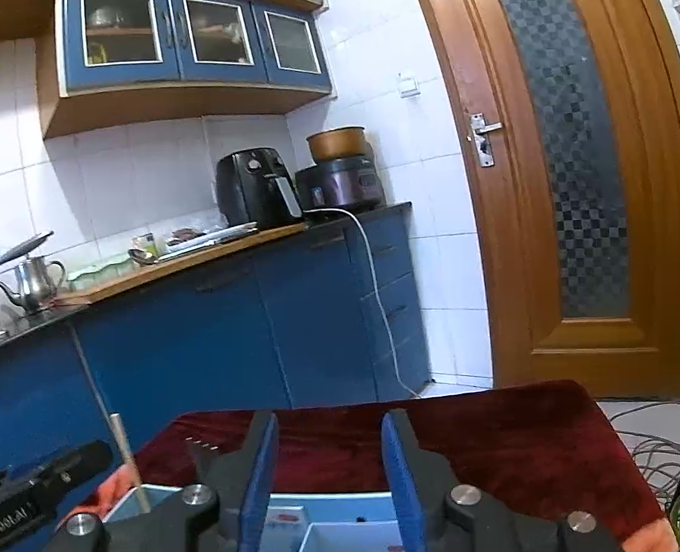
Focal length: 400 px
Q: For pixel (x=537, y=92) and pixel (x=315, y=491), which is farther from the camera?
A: pixel (x=537, y=92)
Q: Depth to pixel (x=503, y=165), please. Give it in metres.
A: 1.187
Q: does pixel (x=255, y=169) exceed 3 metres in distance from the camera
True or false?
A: False.
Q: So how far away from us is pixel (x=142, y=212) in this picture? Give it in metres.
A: 1.228
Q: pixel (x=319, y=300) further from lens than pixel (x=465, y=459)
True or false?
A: True.
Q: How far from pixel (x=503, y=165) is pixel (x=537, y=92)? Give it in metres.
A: 0.282
